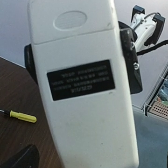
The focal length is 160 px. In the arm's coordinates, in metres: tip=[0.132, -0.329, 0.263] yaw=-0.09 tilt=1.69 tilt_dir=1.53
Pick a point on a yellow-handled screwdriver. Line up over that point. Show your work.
Yellow-handled screwdriver: pixel (18, 115)
Where the gripper would land: (102, 156)
Error right in the image ~ -0.166 m
Error up in the image ~ 0.276 m
Image right, in the arm's axes = (cos(yaw), sin(yaw)) = (cos(-0.09), sin(-0.09)) = (0.996, -0.090)
Image up, in the arm's axes = (-sin(yaw), cos(yaw)) = (0.090, 0.996)
Move = error right * image right + error up * image up = -0.166 * (0.996, -0.090) + 0.276 * (0.090, 0.996) = (-0.140, 0.290) m
New position = tip + move = (0.132, -0.329) + (-0.140, 0.290) = (-0.008, -0.039) m
Length of the move = sqrt((-0.140)**2 + 0.290**2) = 0.322 m
Lined up to begin with (within 0.02 m)? 0.322 >= 0.02, so no
